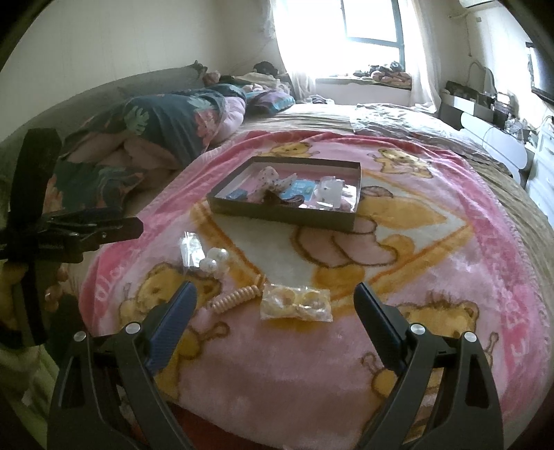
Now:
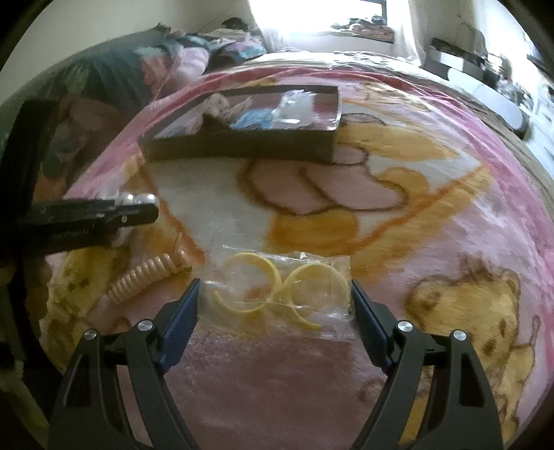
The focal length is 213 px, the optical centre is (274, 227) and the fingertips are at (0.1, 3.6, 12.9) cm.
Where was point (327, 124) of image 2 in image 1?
[350, 205]
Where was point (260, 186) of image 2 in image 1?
[306, 247]
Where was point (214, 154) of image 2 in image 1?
[271, 219]
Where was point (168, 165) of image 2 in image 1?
[234, 221]
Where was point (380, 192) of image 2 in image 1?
[381, 253]
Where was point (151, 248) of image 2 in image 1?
[237, 281]
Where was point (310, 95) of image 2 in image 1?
[340, 181]
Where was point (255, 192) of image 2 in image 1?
[303, 251]
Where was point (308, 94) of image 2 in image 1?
[339, 180]
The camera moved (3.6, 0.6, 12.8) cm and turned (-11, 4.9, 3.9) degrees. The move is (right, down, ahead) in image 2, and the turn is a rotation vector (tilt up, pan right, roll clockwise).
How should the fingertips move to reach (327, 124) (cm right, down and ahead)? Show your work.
Match in image 1: (350, 205)
Lens distortion: too large to triangulate
Estimated depth ≈ 28.4 cm
Right of the camera ≈ 7.8 cm
Down from the camera ≈ -15.4 cm
Offset = (right, down, depth) - fingertips = (7.8, -15.4, 28.4) - (0.1, 3.6, 12.9) = (7.7, -19.0, 15.5) cm
Between the fingers? no
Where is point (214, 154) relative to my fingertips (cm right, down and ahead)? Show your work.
Match in image 1: (271, 219)
Lens distortion: too large to triangulate
Estimated depth ≈ 25.5 cm
Right of the camera ≈ -7.7 cm
Down from the camera ≈ -9.4 cm
Offset = (right, down, depth) - fingertips = (-7.7, -9.4, 25.5) - (0.1, 3.6, 12.9) = (-7.8, -13.0, 12.6) cm
Between the fingers? no
